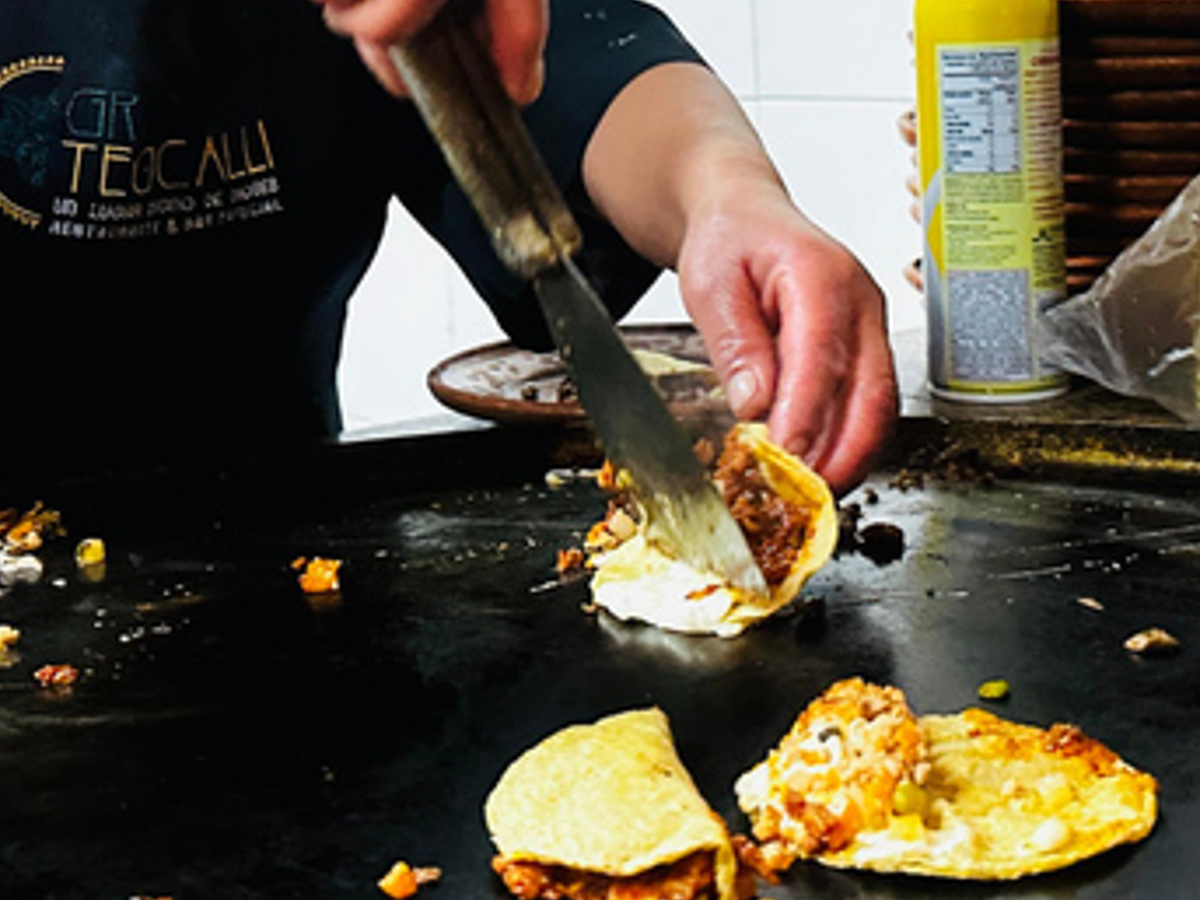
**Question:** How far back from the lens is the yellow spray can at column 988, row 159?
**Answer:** 51.2 inches

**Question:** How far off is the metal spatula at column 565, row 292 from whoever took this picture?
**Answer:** 39.9 inches

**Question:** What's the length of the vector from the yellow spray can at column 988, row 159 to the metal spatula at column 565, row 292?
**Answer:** 14.7 inches

